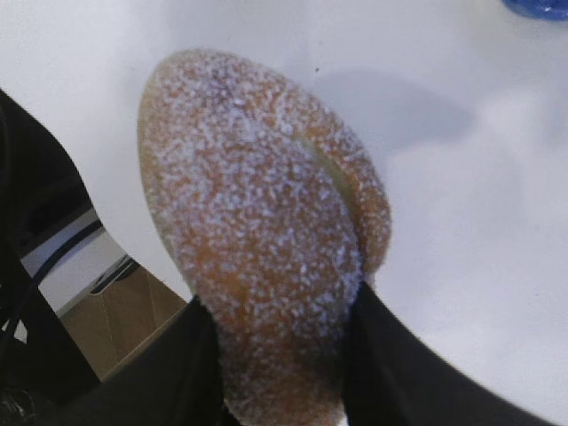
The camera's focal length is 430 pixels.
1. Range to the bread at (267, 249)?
3.6 in
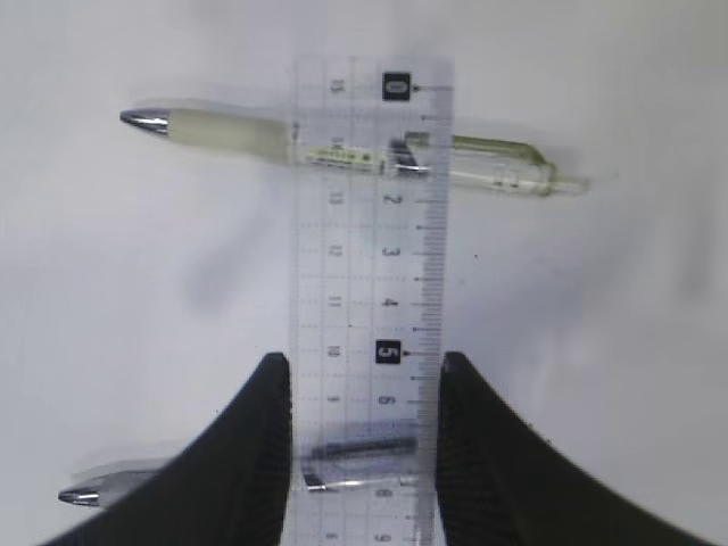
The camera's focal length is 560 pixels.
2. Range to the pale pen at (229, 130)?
7.0 in
